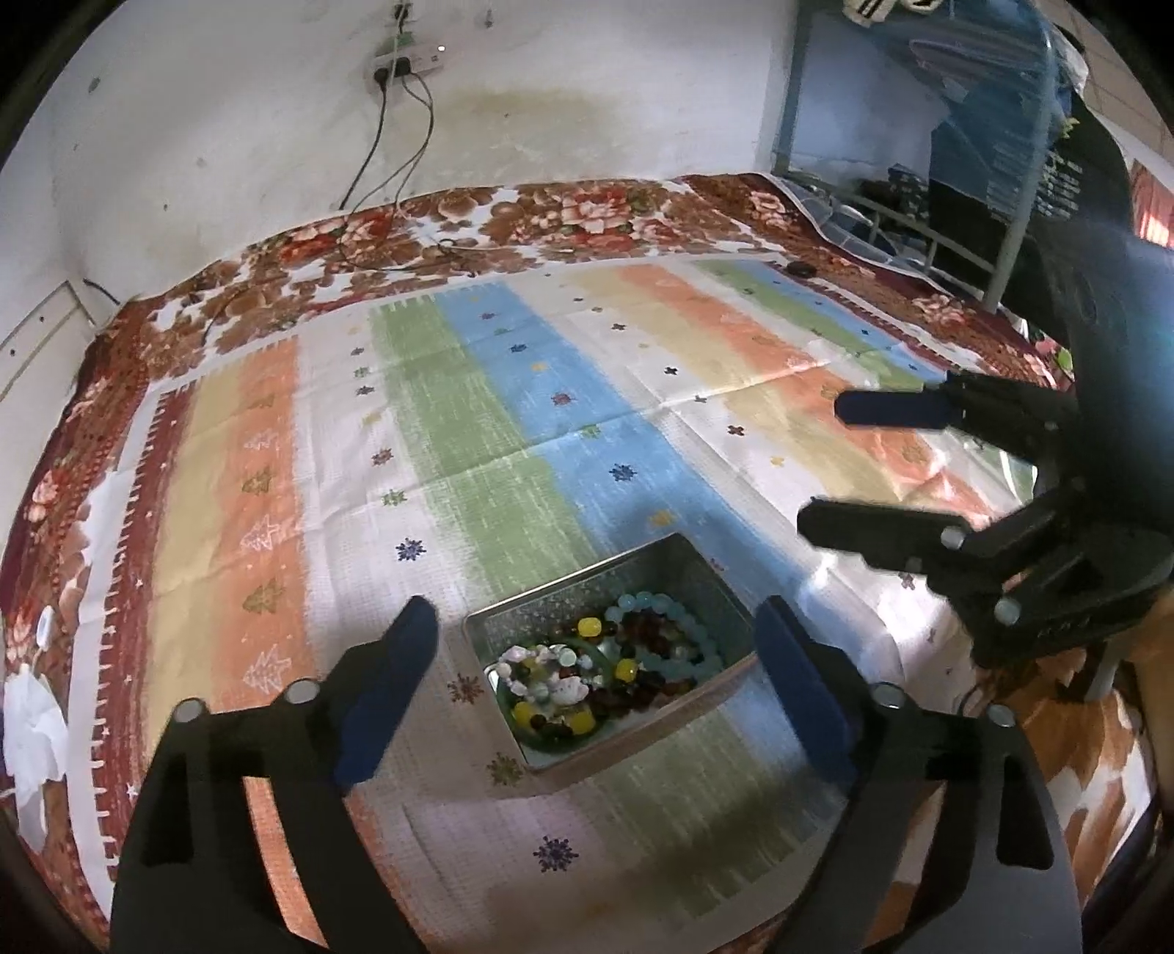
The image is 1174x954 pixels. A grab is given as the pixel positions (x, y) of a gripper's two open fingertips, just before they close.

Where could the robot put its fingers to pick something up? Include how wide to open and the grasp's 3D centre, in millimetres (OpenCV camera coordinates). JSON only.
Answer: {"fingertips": [[624, 708], [625, 778]], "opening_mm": 38, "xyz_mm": [15, 130, 200]}

